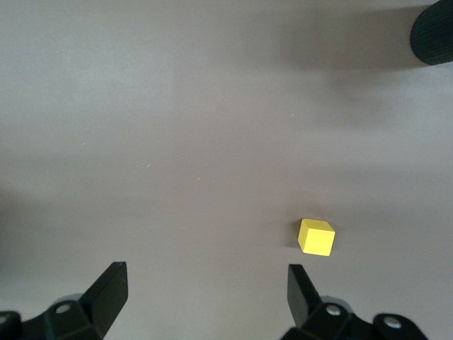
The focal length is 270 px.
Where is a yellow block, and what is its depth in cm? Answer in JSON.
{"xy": [316, 234], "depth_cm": 49.2}
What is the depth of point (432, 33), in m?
0.399
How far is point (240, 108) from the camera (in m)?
0.494
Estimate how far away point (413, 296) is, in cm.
56.2
